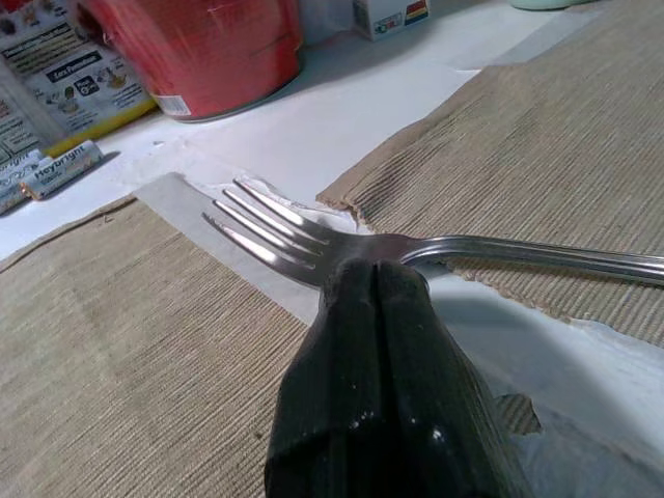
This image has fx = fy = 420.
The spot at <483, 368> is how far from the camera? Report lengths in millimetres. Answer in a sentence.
The range from the camera to the spot at <483, 368> is 99 millimetres.

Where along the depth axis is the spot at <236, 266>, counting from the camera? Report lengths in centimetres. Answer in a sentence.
Relative to the camera, the spot at <236, 266> sits at a depth of 15.0 centimetres.

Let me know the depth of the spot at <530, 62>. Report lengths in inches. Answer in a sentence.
The distance from the camera to the spot at <530, 62> is 8.0 inches.

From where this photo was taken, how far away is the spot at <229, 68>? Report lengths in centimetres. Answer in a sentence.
Looking through the camera, the spot at <229, 68> is about 24.7 centimetres away.

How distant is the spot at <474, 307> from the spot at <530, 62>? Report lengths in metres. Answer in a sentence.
The distance of the spot at <530, 62> from the spot at <474, 307> is about 0.153 metres.

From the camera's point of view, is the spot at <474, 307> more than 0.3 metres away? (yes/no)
No

